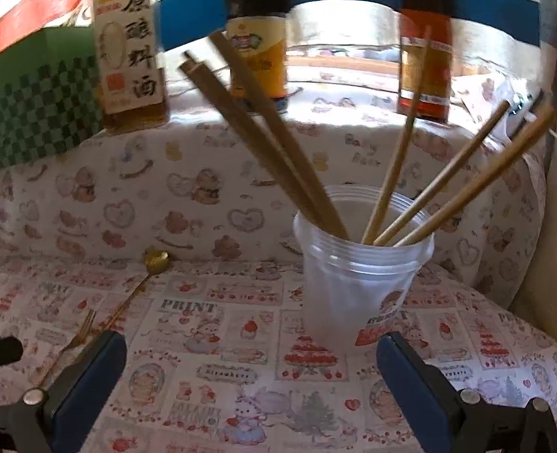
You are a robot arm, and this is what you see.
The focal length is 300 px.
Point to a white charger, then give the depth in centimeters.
no white charger in this image

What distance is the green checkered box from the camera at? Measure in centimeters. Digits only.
19.3

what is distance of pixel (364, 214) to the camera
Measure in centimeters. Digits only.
23.2

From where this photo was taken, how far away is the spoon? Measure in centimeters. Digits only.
29.6

